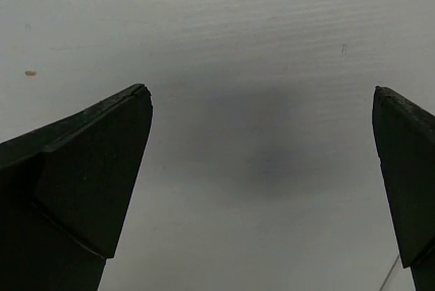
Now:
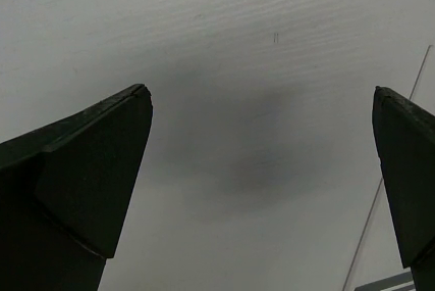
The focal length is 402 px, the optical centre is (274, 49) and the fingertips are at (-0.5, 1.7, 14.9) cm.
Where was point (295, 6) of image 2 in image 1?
[367, 20]
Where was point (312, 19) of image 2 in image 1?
[381, 35]
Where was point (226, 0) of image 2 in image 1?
[302, 6]
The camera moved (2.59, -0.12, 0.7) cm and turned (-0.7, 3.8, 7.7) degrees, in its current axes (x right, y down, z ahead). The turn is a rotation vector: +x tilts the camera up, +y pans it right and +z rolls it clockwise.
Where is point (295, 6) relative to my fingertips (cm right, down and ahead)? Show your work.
In image 1: (367, 20)
Lens distortion: small
Without the rotation = (367, 20) rotated by (0.7, -3.8, -7.7) degrees = (334, 5)
Parallax in x = 334 - 295 = 39 px
Pixels from centre = 334 - 274 = 60 px
Depth = (focal length · move right - pixels from centre · move ahead) / parallax = (402 · 2.59 - 60 · 0.7) / 39 = (1041.18 - 42) / 39 = 999.18 / 39 = 25.6 cm
Right of the camera = (x - centre x) · depth / focal length = (295 - 274) · 25.6 / 402 = 1.3 cm
Down from the camera = (y - centre y) · depth / focal length = (6 - 49) · 25.6 / 402 = -2.7 cm
Offset = (right, down, depth) - fingertips = (1.3, -2.7, 25.6) - (-0.5, 1.7, 14.9) = (1.8, -4.4, 10.7) cm
Between the fingers? no
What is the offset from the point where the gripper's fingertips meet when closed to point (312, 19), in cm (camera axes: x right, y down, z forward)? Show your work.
In image 1: (381, 35)
Lens distortion: small
Without the rotation = (381, 35) rotated by (0.7, -3.8, -7.7) degrees = (350, 18)
Parallax in x = 350 - 312 = 38 px
Pixels from centre = 350 - 274 = 76 px
Depth = (focal length · move right - pixels from centre · move ahead) / parallax = (402 · 2.59 - 76 · 0.7) / 38 = (1041.18 - 53.2) / 38 = 987.98 / 38 = 26.0 cm
Right of the camera = (x - centre x) · depth / focal length = (312 - 274) · 26.0 / 402 = 2.5 cm
Down from the camera = (y - centre y) · depth / focal length = (19 - 49) · 26.0 / 402 = -1.9 cm
Offset = (right, down, depth) - fingertips = (2.5, -1.9, 26.0) - (-0.5, 1.7, 14.9) = (3.0, -3.6, 11.1) cm
Between the fingers? no
